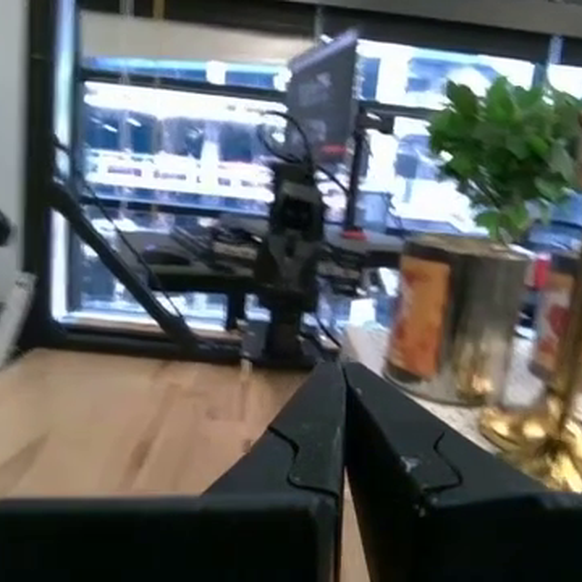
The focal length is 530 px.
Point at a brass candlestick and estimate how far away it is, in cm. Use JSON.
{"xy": [556, 451], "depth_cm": 20.2}
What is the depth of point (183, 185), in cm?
359.0
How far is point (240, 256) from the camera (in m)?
1.269
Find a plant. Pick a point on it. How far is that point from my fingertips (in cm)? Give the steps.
Where the fingertips would meet: at (350, 381), depth ≈ 10.9 cm
Plant: at (503, 134), depth ≈ 56.8 cm
Forward = object depth − fingertip depth = 56.8 − 10.9 = 45.9 cm
Right of the fingertips ≈ 21.1 cm
Down from the fingertips ≈ -19.0 cm
Distance = √(forward² + right² + down²) = √(45.9² + 21.1² + (-19.0)²) = 54.0 cm
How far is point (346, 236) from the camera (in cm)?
135.4
